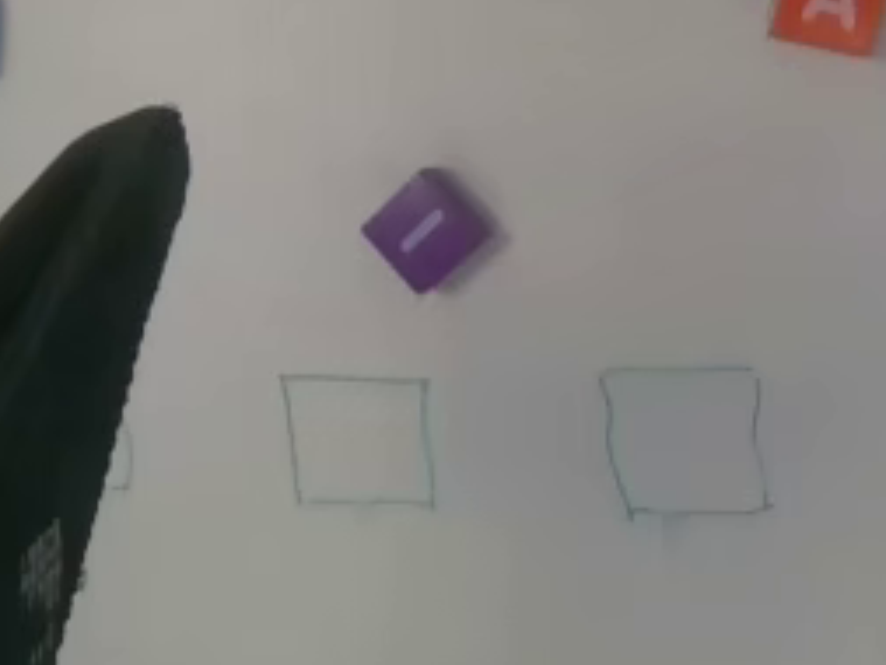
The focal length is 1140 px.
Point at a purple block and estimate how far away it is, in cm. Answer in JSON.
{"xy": [425, 229], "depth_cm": 36.3}
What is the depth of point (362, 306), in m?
0.386
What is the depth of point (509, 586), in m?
0.382
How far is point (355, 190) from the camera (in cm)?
38.4
